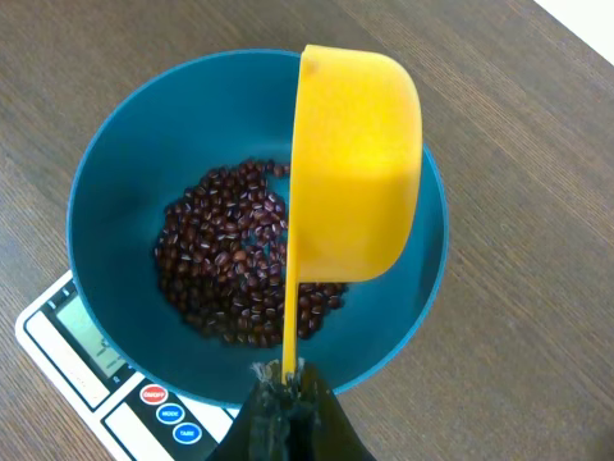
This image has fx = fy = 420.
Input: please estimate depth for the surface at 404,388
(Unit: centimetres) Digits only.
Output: 27.0
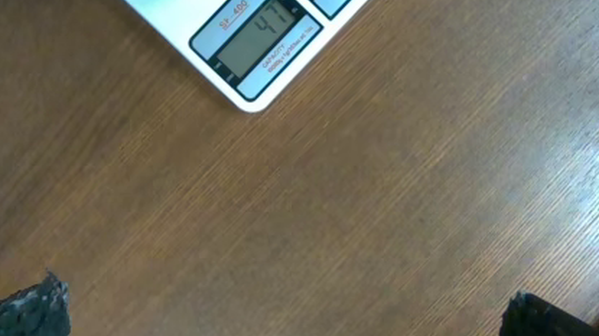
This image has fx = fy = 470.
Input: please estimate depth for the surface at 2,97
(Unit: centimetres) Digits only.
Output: 31.2
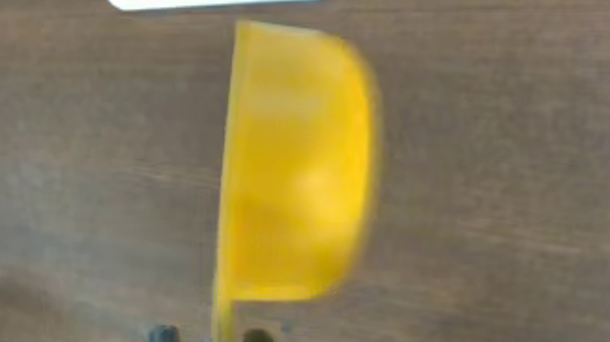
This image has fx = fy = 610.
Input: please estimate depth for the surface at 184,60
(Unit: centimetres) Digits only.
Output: 35.4
